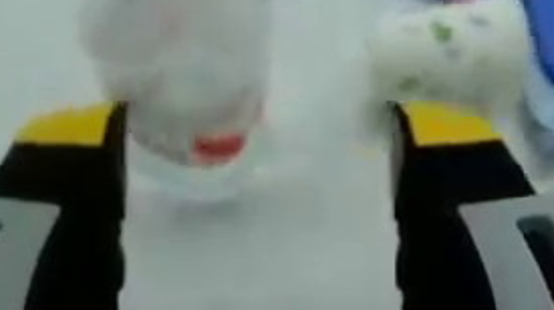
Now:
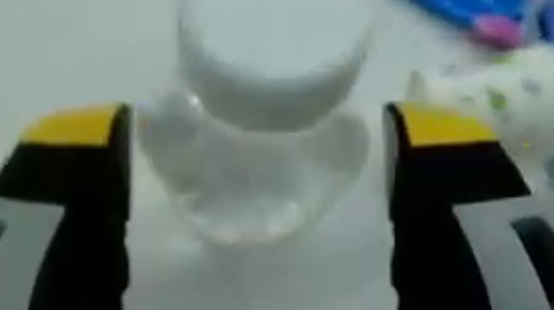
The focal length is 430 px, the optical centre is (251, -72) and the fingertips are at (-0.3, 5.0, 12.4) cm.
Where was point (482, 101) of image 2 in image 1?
[428, 35]
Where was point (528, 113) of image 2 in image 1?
[478, 46]
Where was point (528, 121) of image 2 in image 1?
[478, 54]
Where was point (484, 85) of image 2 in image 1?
[430, 19]
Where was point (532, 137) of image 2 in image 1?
[484, 70]
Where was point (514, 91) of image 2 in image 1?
[461, 23]
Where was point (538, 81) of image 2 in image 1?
[487, 16]
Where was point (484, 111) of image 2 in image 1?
[430, 43]
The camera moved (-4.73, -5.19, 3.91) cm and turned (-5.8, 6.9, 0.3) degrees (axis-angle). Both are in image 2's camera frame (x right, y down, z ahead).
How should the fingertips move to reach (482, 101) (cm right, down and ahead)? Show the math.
In image 1: (428, 35)
Lens distortion: too large to triangulate
Depth ≈ 17.3 cm
Right of the camera ≈ 11.1 cm
Down from the camera ≈ 8.3 cm
From the fingertips = (right, down, depth) − fingertips = (11.1, 8.3, 17.3) − (-0.3, 5.0, 12.4) = (11.4, 3.3, 4.9) cm
Between the fingers? no
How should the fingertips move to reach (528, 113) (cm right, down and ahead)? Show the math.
In image 1: (478, 46)
Lens distortion: too large to triangulate
Depth ≈ 16.5 cm
Right of the camera ≈ 13.7 cm
Down from the camera ≈ 9.2 cm
From the fingertips = (right, down, depth) − fingertips = (13.7, 9.2, 16.5) − (-0.3, 5.0, 12.4) = (14.0, 4.2, 4.1) cm
Between the fingers? no
